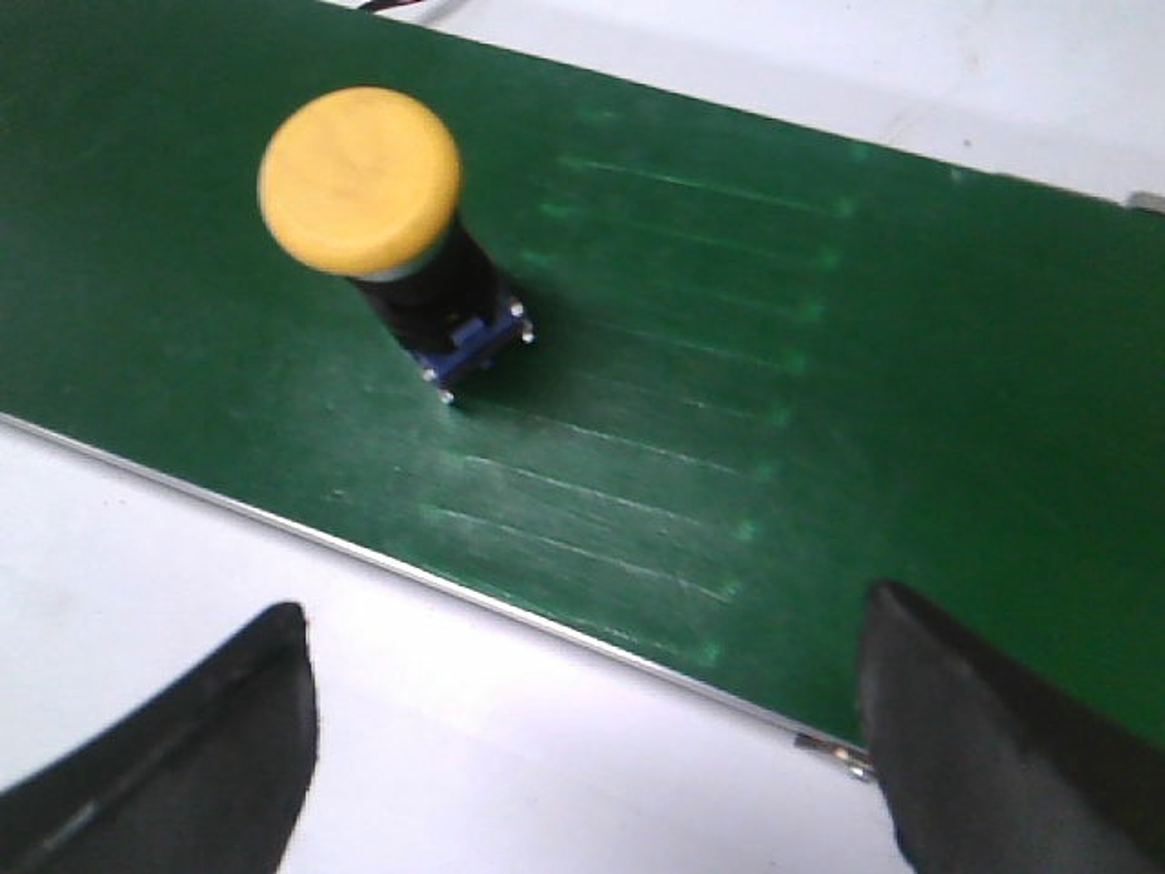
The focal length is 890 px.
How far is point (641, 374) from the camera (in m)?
0.229
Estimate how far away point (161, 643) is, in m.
0.291
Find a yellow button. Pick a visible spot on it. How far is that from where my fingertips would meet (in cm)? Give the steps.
Where the fingertips would meet: at (593, 659), depth ≈ 11.7 cm
Yellow button: at (361, 168), depth ≈ 15.4 cm
Forward = object depth - fingertip depth = 15.4 - 11.7 = 3.7 cm
Right of the fingertips ≈ -4.0 cm
Down from the fingertips ≈ -7.5 cm
Distance = √(forward² + right² + down²) = √(3.7² + (-4.0)² + (-7.5)²) = 9.3 cm
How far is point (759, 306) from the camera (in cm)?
23.1
